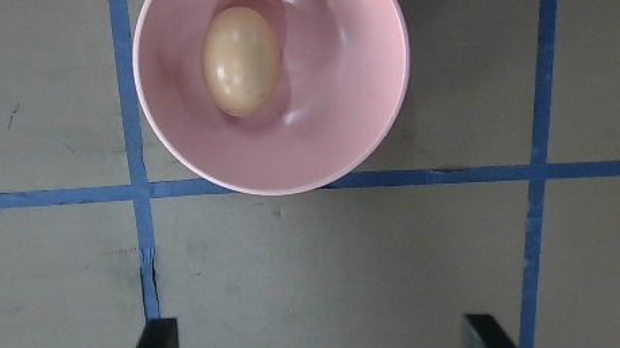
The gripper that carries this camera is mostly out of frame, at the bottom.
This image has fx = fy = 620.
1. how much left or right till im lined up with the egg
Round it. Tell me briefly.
Probably 3 centimetres left.
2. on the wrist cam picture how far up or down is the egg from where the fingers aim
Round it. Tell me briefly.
Target offset 7 centimetres up.
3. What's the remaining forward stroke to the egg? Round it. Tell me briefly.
About 18 centimetres along the axis.
